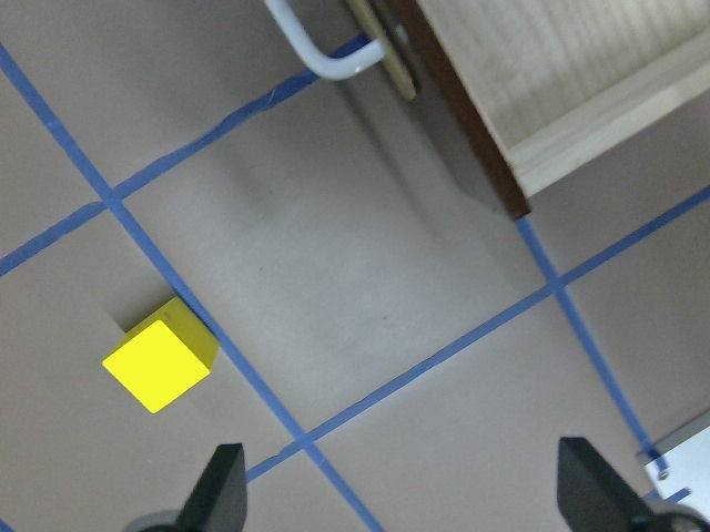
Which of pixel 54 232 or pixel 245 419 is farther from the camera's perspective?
pixel 245 419

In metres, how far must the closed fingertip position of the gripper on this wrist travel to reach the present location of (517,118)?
0.174

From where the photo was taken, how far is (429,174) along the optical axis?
1.243ft

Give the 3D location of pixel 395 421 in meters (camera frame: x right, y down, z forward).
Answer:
(0.031, 0.128, 0.427)

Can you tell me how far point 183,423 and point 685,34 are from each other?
41.1 centimetres

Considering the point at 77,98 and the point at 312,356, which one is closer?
the point at 77,98

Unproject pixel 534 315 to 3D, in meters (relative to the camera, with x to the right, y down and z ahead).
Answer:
(0.143, 0.038, 0.417)

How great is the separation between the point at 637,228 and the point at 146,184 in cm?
37.4

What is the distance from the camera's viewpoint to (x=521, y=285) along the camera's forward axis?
409 millimetres

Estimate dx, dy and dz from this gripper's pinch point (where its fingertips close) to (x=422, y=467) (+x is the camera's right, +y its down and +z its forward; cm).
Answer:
(4.2, 11.3, 28.0)

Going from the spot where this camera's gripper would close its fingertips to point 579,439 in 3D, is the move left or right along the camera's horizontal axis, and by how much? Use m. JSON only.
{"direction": "right", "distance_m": 0.048}

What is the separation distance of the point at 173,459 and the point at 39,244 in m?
0.193

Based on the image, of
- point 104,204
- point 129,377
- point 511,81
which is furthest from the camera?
point 104,204

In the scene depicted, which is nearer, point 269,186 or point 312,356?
point 269,186

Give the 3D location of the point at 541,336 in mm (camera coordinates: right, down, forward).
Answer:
(151, 56, 423)

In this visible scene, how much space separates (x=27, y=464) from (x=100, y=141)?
0.846 ft

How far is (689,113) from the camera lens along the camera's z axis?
1.278 ft

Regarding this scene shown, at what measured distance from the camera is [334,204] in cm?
37.7

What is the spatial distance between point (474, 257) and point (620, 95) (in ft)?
0.605

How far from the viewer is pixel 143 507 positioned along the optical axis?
419 millimetres

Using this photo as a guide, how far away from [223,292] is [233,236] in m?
0.043

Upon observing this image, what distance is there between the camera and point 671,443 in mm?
458

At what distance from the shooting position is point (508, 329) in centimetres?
41.8

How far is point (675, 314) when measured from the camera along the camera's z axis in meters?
0.432

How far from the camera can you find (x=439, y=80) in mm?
180

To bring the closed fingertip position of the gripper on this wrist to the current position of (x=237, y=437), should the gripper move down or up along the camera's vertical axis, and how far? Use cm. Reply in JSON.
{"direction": "down", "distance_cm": 7.9}

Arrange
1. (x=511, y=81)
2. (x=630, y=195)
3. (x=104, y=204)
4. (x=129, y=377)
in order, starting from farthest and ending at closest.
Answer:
(x=630, y=195) > (x=104, y=204) > (x=129, y=377) > (x=511, y=81)
